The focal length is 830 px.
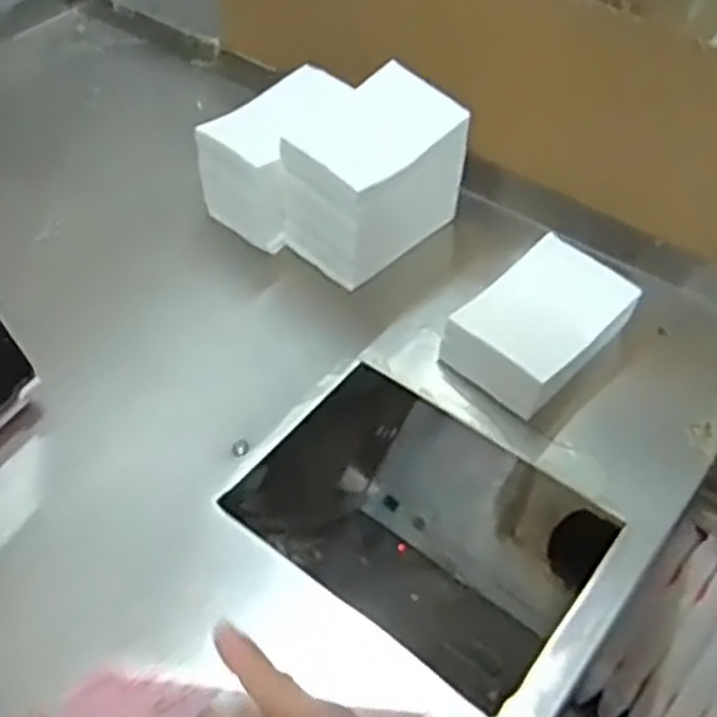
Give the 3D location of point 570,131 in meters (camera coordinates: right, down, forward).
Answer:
(0.136, -0.146, 0.527)

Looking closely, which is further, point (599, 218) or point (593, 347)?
point (599, 218)

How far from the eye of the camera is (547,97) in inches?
20.58

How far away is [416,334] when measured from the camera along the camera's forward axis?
0.516 meters

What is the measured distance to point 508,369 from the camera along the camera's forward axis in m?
0.463

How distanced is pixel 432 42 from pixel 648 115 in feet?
0.514

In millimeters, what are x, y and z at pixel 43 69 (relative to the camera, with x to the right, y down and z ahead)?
(-285, -262, 734)

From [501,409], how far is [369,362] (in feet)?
0.274

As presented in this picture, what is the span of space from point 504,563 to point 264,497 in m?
0.180

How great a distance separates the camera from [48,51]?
754mm

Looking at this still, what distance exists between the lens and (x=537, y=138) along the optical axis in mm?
546

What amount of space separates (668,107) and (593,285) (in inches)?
4.38

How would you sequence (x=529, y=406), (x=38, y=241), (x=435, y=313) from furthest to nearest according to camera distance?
(x=38, y=241), (x=435, y=313), (x=529, y=406)

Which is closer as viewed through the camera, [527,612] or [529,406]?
[529,406]

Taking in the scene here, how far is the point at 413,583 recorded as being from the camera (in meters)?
0.541

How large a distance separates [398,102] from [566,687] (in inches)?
13.42

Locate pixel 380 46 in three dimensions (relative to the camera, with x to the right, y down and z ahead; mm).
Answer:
(16, -226, 589)

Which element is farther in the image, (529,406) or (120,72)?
(120,72)

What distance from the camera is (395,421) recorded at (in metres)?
0.631

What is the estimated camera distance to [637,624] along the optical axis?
18.68 inches

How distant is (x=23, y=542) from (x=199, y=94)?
0.396 meters

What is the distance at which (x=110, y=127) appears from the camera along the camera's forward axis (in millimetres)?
675

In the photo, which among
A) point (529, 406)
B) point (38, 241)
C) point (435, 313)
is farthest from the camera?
point (38, 241)
